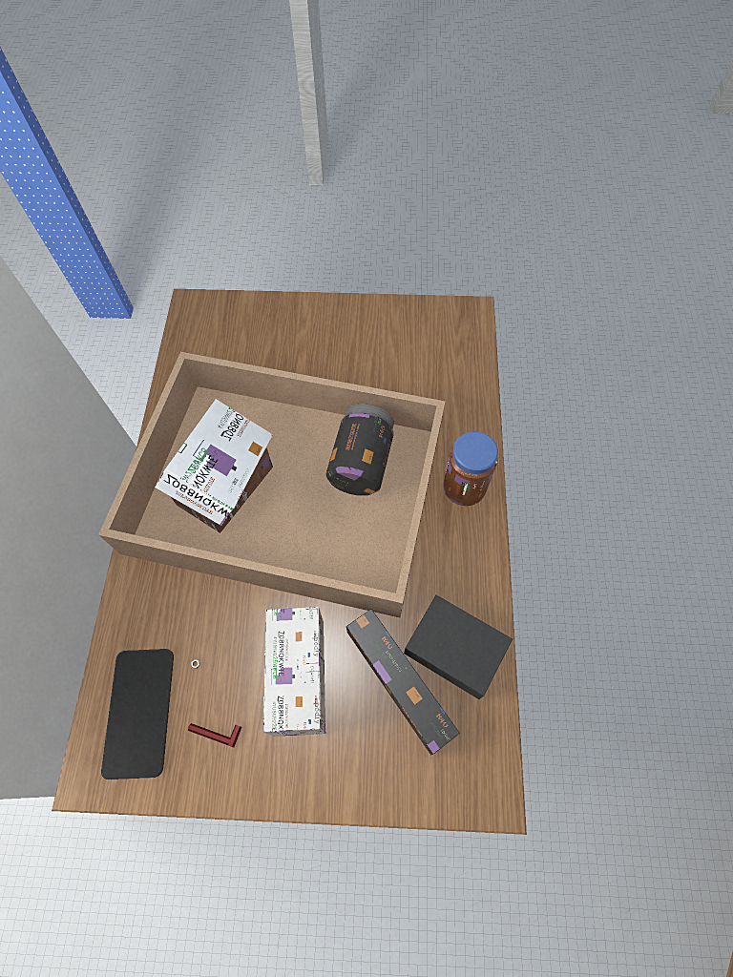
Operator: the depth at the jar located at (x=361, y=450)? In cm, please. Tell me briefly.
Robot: Around 82.9 centimeters.
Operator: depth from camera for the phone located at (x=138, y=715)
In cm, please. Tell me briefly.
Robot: I'd estimate 75.6 centimeters.
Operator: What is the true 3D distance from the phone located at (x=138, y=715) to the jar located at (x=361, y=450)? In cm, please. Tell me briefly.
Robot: Straight line: 43.6 centimeters.
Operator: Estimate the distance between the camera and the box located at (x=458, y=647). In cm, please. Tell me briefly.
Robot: It's about 75.7 centimeters away.
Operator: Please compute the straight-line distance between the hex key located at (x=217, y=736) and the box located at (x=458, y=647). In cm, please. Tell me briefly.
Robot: They're about 31.4 centimeters apart.
